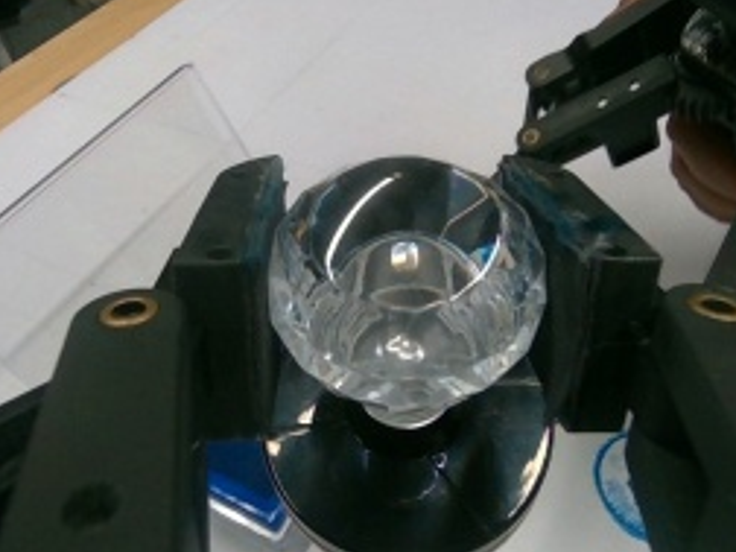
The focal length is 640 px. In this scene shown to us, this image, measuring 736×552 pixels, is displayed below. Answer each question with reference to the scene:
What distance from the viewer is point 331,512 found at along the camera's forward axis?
98 mm

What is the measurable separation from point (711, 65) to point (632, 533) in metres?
0.15

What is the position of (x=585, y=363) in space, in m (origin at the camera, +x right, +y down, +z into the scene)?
(0.029, 0.012, 0.085)

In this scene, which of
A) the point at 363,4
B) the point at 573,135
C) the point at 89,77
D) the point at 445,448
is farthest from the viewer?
the point at 363,4

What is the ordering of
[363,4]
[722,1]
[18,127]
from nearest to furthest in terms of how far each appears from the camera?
[722,1]
[18,127]
[363,4]

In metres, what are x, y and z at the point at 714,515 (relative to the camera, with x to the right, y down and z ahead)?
(0.033, 0.023, 0.062)

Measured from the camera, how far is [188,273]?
0.259 feet

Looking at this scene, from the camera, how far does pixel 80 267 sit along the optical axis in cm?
24.3

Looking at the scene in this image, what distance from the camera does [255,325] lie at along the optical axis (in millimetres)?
82

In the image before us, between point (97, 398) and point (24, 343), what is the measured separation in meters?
0.21

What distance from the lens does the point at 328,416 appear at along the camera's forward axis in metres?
0.10

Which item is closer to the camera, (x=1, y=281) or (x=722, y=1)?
(x=722, y=1)

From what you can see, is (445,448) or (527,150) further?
(527,150)

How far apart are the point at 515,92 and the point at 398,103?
74 millimetres

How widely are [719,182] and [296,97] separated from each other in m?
0.27

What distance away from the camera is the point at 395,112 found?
0.39 metres

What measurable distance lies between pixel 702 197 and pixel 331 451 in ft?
0.61

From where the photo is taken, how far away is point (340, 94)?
406mm

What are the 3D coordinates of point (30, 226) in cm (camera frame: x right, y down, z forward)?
(-12.1, -1.8, 22.4)

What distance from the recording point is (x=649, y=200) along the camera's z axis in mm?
326

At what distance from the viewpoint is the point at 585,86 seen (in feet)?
0.67

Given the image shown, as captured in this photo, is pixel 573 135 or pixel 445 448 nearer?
pixel 445 448

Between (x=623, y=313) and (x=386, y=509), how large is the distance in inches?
1.80
